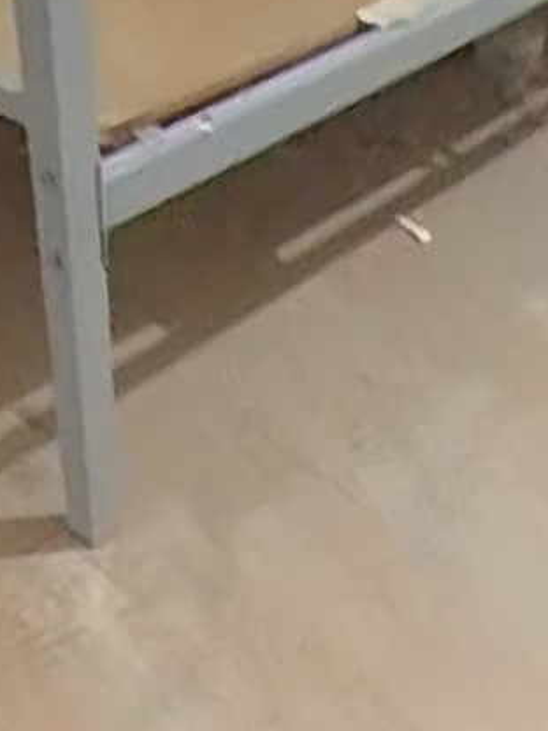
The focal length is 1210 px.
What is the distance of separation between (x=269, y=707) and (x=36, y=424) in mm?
428

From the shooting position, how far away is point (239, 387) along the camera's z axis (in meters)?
1.382

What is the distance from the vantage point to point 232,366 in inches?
55.48

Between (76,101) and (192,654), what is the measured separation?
1.734ft

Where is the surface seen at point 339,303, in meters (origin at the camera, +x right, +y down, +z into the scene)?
(0.083, -0.077, 1.538)

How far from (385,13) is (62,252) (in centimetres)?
42.5

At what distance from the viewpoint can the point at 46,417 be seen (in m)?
1.338

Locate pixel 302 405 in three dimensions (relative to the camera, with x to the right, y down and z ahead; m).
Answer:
(0.033, 0.046, 1.383)

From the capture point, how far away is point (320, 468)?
132.8 centimetres

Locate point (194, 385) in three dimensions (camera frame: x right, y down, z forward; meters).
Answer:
(-0.090, 0.024, 1.374)

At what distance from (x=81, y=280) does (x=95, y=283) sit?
0.015 m

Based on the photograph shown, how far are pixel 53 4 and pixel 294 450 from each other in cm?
62.3

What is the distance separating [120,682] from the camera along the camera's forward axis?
3.694ft

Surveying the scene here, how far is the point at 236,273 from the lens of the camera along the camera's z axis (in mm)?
1521

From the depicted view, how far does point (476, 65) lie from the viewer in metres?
1.711

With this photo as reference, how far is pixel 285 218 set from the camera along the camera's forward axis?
157.7cm

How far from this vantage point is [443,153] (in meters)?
1.778
